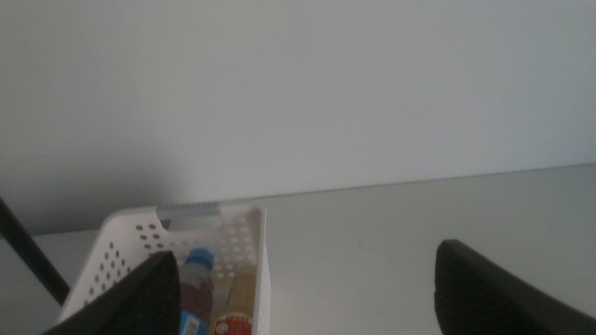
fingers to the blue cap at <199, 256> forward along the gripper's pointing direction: 12.9 inches.
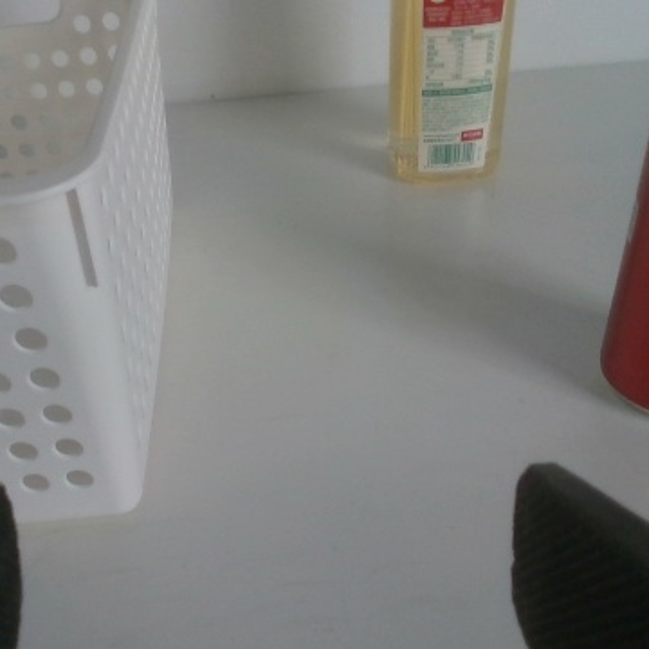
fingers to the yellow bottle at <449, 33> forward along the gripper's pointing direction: 13.0 inches.
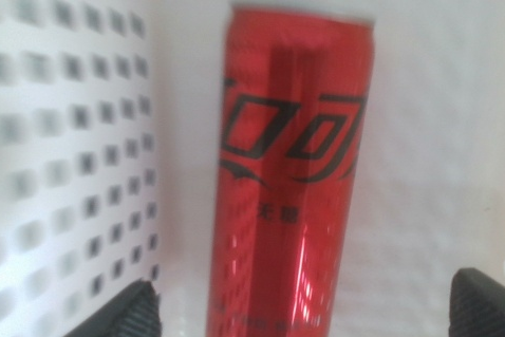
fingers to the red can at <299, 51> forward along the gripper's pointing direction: 2.7 inches.
